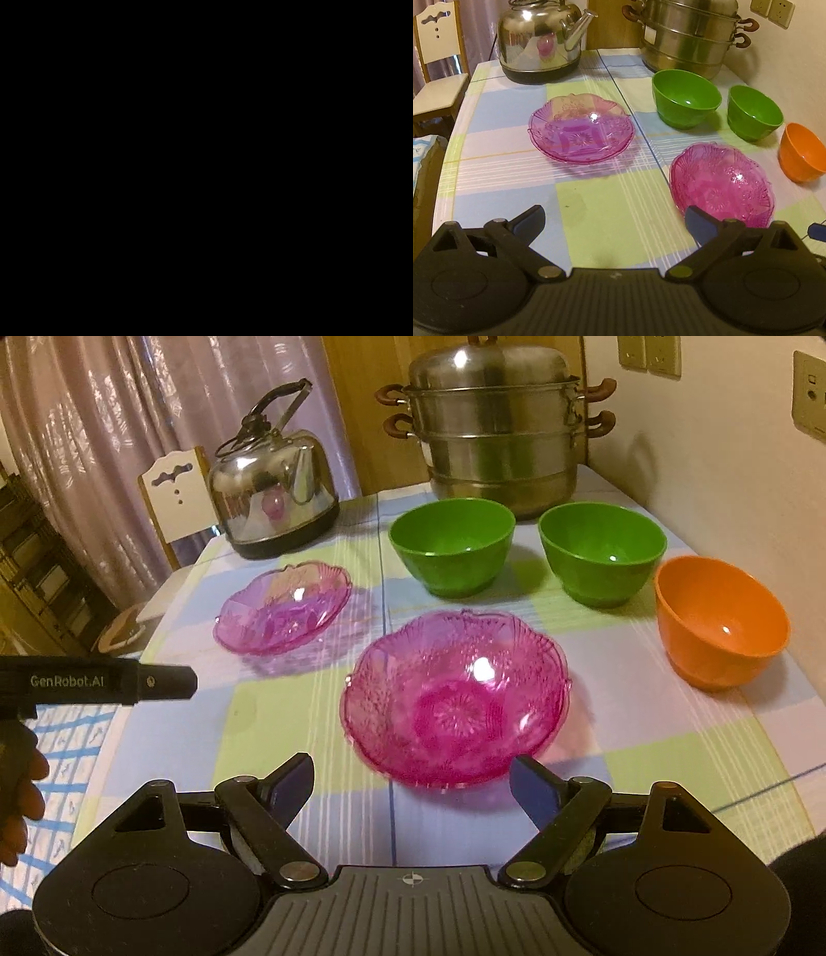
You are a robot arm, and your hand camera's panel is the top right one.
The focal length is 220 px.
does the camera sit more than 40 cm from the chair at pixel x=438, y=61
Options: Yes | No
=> Yes
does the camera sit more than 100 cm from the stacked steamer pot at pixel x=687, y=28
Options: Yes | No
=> No
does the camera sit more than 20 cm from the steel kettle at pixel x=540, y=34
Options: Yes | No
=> Yes
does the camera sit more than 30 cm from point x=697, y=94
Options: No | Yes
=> Yes
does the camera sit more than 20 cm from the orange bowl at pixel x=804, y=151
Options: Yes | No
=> Yes
